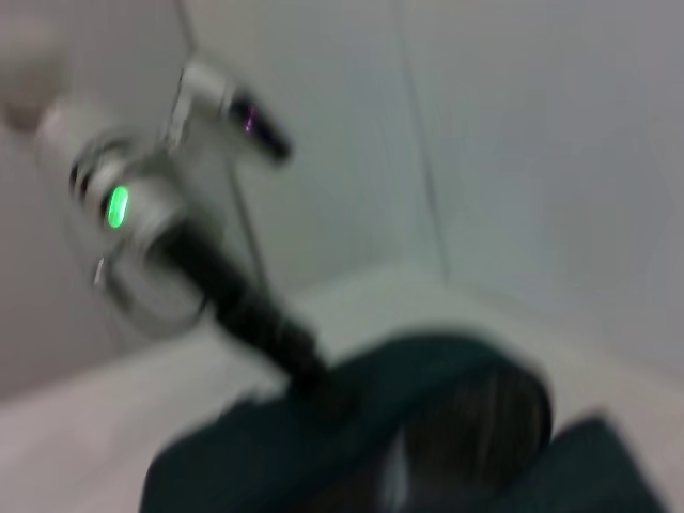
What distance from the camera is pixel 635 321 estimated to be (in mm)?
533

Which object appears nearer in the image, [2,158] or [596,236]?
[596,236]

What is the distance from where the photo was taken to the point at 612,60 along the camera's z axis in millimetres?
448

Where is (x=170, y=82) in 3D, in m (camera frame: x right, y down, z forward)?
(-0.330, -0.324, 1.203)

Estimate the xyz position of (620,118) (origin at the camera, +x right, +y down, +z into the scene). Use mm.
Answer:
(192, -99, 463)

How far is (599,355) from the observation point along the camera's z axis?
0.585 metres

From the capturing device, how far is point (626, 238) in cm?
50.5

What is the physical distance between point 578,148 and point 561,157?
0.019 m

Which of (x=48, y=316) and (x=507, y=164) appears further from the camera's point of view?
(x=48, y=316)

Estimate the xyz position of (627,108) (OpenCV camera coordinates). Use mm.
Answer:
(194, -104, 455)

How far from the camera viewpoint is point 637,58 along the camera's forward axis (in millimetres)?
432

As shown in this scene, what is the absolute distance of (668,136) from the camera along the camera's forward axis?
1.439 ft

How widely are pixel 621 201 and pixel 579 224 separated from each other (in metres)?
0.050

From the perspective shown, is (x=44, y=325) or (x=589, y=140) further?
(x=44, y=325)

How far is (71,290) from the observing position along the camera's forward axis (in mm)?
1276

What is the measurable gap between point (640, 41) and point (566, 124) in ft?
0.296

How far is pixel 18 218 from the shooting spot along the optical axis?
1181 mm

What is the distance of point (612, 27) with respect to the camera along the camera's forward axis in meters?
0.437

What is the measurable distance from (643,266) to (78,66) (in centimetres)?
99.8

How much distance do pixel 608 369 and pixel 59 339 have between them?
1.102 meters

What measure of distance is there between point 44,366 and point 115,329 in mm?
157
